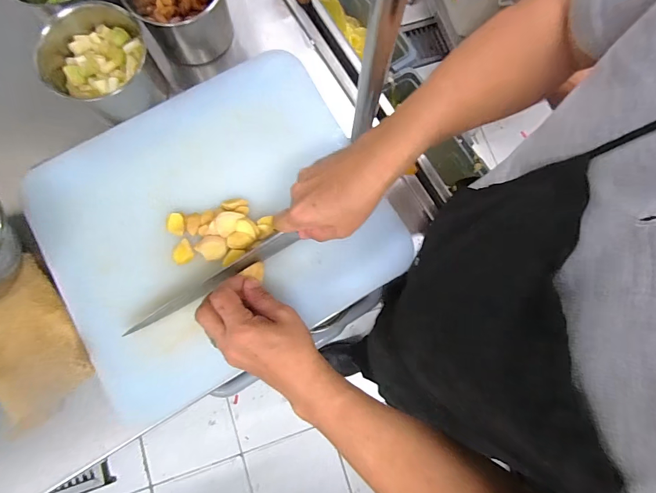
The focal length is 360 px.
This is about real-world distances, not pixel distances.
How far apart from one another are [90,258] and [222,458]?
3.309 feet

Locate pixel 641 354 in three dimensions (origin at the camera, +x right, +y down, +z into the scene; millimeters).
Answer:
(138, 48, 159)

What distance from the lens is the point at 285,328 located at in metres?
0.35

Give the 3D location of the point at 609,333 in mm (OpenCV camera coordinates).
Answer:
(134, 42, 173)

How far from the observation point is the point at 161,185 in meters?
0.45

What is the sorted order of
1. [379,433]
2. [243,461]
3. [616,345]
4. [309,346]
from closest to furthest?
[616,345] < [379,433] < [309,346] < [243,461]

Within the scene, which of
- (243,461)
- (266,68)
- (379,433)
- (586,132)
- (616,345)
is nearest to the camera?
(616,345)

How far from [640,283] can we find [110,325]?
0.47 m

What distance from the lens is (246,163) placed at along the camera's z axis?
1.493 feet

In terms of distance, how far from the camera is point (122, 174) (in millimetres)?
441

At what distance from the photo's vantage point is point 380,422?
0.32 metres

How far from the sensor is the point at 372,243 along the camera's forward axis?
1.476 ft

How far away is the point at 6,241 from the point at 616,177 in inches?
22.07

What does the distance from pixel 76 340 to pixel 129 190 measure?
7.33 inches

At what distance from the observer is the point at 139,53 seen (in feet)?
1.46

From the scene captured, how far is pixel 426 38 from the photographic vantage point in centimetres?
141.6

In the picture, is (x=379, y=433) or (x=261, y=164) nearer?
(x=379, y=433)

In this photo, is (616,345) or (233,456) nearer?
(616,345)

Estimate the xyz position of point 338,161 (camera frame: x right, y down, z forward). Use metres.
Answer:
(0.010, -0.083, 0.355)

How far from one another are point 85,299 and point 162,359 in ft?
0.38

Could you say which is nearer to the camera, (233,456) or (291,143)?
(291,143)

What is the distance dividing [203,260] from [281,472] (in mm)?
1037

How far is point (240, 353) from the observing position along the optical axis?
0.34 m
